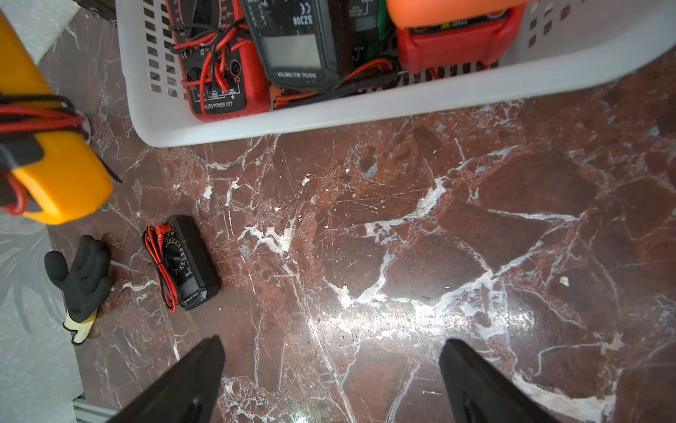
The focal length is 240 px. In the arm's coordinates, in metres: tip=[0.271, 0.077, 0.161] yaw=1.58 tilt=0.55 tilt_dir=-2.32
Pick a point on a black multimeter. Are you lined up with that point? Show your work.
Black multimeter: at (299, 30)
Spot straight below the gripper: (395, 252)
Gap right in the image ≈ -0.041 m
Gap up in the image ≈ 0.145 m
Image right, in the arm's axes = (cos(yaw), sin(yaw)) = (cos(1.58), sin(1.58)) = (-0.009, 1.000)
Image up, in the arm's axes = (-sin(yaw), cos(yaw)) = (-1.000, -0.009)
Move = gap right × image right + gap up × image up = -0.041 × (-0.009, 1.000) + 0.145 × (-1.000, -0.009) = (-0.145, -0.042) m
Target = tip + move = (0.271, 0.077) + (-0.145, -0.042) = (0.126, 0.035) m
Length of the move = √((-0.145)² + (-0.042)²) = 0.151 m
Lined up (within 0.02 m)? 0.151 ≥ 0.02, so no
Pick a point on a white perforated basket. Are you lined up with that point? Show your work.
White perforated basket: at (588, 27)
Spot straight below the gripper: (395, 252)
Gap right in the image ≈ 0.101 m
Gap up in the image ≈ 0.133 m
Image right, in the arm's axes = (cos(yaw), sin(yaw)) = (cos(1.58), sin(1.58)) = (-0.009, 1.000)
Image up, in the arm's axes = (-sin(yaw), cos(yaw)) = (-1.000, -0.009)
Move = gap right × image right + gap up × image up = 0.101 × (-0.009, 1.000) + 0.133 × (-1.000, -0.009) = (-0.134, 0.100) m
Target = tip + move = (0.271, 0.077) + (-0.134, 0.100) = (0.137, 0.177) m
Length of the move = √((-0.134)² + 0.100²) = 0.167 m
Lined up (within 0.02 m)? 0.167 ≥ 0.02, so no
